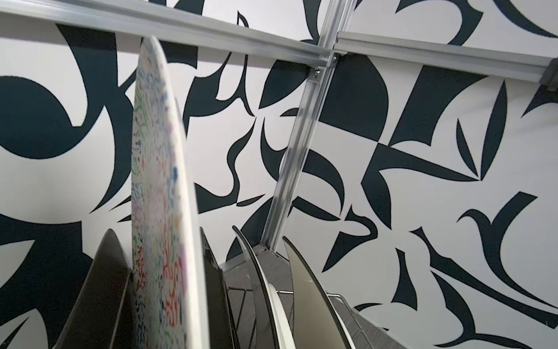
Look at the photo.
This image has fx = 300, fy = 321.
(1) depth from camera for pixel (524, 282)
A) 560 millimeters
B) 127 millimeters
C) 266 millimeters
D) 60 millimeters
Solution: A)
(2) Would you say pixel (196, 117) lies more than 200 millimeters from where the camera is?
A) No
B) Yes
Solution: B)
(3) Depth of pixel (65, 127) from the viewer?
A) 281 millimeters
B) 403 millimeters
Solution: A)
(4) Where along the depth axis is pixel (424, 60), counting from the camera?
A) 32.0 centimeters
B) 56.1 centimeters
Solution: B)
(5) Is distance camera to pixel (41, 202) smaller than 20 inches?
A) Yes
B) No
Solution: A)
